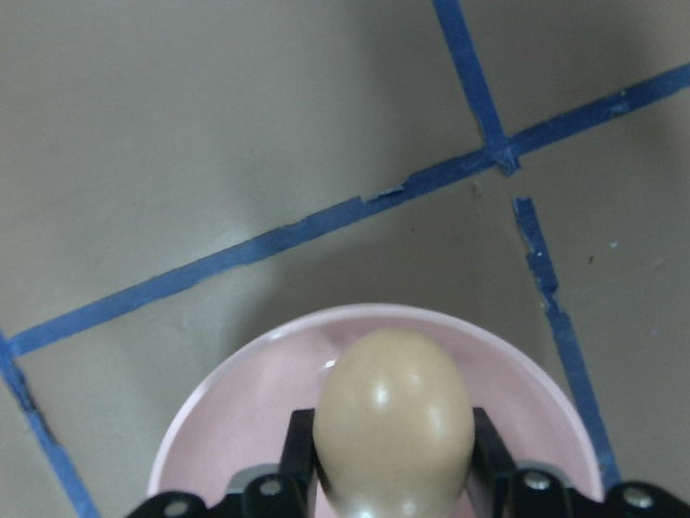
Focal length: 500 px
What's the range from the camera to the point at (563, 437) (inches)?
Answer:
Approximately 7.3 inches.
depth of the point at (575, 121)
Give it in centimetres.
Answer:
Somewhere near 21.2 centimetres.
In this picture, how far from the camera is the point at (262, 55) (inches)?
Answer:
8.1 inches.
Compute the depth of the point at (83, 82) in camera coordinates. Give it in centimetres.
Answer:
Roughly 20.5 centimetres.
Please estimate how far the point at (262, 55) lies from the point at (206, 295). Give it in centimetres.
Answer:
~10.4 centimetres
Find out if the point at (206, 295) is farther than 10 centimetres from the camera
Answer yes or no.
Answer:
yes
